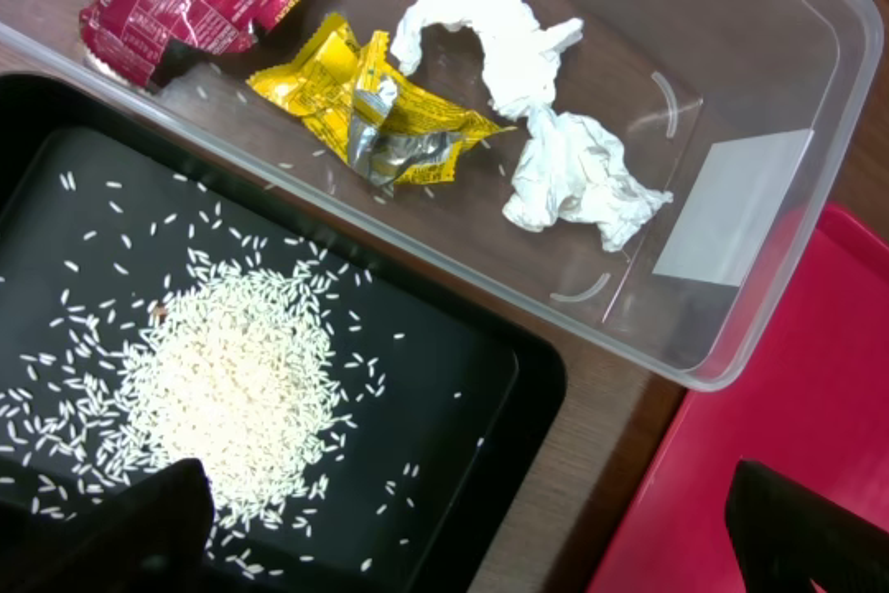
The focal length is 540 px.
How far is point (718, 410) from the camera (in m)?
0.341
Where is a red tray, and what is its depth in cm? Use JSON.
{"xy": [858, 406], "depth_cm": 37.5}
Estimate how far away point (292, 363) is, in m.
0.263
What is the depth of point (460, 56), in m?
0.274
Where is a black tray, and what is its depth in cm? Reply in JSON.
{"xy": [32, 130], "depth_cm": 22.0}
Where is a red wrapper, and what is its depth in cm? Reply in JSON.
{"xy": [130, 27], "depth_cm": 21.4}
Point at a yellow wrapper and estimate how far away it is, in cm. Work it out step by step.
Location: (394, 129)
Edges: (303, 48), (454, 172)
Apparent span = √((454 − 303)² + (172 − 48)²) = 195 px
True span ≈ 8.9 cm
Depth = focal length × true span / apparent span = 540 × 8.9 / 195 = 24.6 cm
